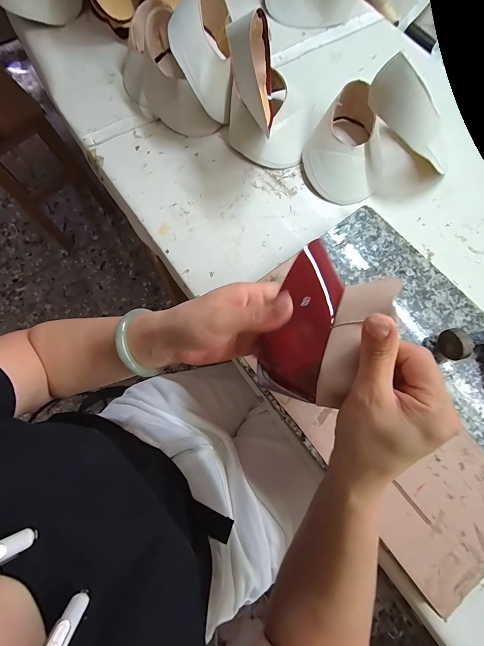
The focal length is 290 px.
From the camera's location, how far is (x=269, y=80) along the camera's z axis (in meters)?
0.45

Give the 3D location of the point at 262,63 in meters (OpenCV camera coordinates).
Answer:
(0.030, -0.385, 0.428)

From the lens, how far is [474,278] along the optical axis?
1.328 feet

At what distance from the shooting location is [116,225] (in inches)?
49.14

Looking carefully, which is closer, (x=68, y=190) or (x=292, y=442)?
(x=292, y=442)

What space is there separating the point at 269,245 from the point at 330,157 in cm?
16.3

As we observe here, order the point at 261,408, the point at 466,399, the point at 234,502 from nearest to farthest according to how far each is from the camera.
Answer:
the point at 466,399 < the point at 234,502 < the point at 261,408

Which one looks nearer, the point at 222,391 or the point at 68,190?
the point at 222,391

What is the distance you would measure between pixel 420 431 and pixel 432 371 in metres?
0.04

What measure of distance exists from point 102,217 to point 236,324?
1330 mm

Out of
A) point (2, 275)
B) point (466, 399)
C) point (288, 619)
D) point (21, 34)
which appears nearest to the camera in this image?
point (288, 619)

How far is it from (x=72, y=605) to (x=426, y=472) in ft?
1.07

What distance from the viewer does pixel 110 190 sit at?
0.48m

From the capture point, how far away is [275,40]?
0.53m

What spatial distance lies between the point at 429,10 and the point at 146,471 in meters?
0.97

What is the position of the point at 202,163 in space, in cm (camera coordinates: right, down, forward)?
(-6.3, -25.4, 45.9)

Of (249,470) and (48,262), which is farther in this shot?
(48,262)

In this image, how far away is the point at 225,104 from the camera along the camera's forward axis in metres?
0.45

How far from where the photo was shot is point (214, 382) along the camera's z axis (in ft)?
1.56

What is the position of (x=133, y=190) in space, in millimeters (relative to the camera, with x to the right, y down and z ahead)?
(-168, -204, 444)

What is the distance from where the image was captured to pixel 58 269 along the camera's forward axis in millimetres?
1185

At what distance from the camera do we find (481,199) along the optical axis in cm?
44.0

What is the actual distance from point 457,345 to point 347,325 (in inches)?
7.84
